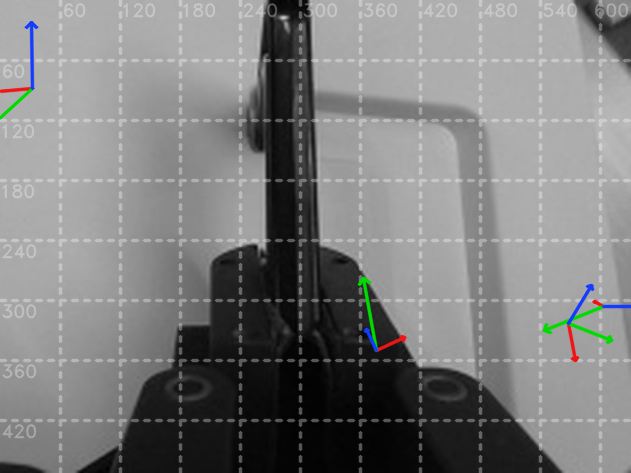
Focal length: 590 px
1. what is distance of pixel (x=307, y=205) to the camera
9.3 centimetres.
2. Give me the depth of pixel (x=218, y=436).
6.2 centimetres.
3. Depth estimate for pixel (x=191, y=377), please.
7.3 centimetres.
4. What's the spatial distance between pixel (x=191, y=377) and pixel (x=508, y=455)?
3.7 centimetres.
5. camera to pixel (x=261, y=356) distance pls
7.9 centimetres.
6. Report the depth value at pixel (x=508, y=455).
6.4 centimetres.
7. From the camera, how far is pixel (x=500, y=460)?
6.3 centimetres.
